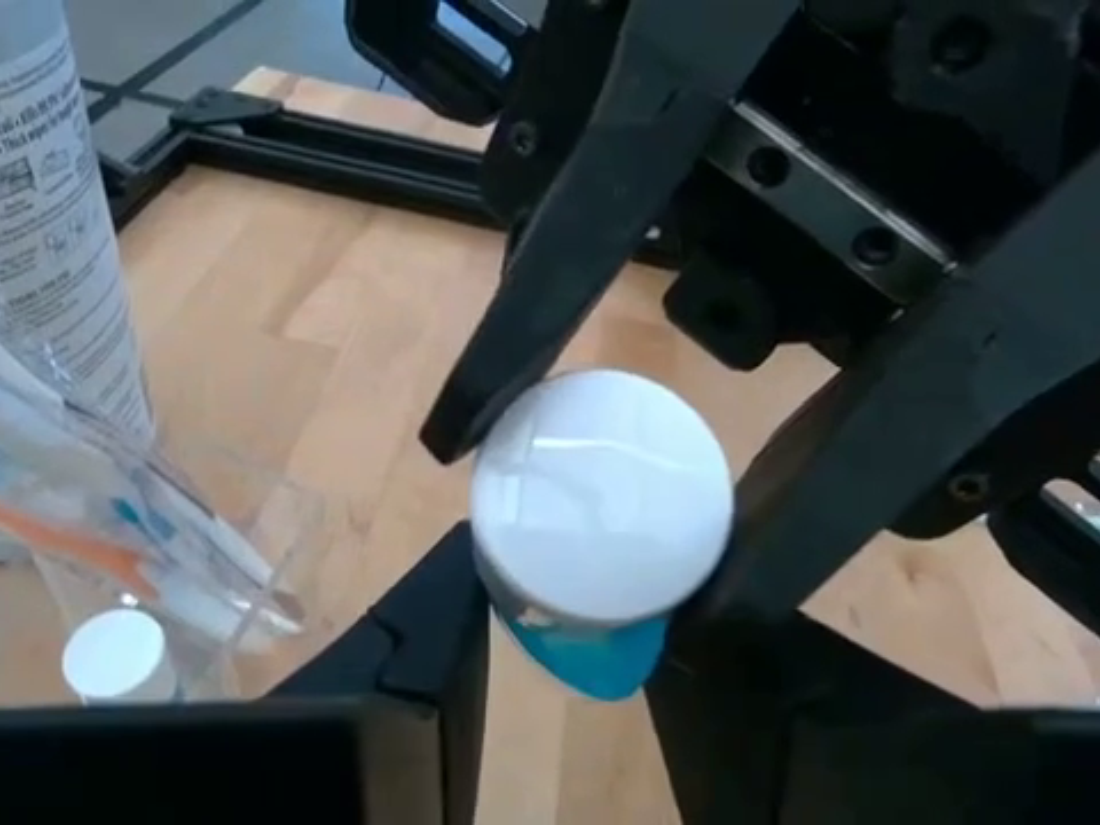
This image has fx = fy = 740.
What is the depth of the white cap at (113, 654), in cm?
16.6
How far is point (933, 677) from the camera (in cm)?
31.2
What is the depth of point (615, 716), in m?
0.281
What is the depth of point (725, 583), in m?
0.069
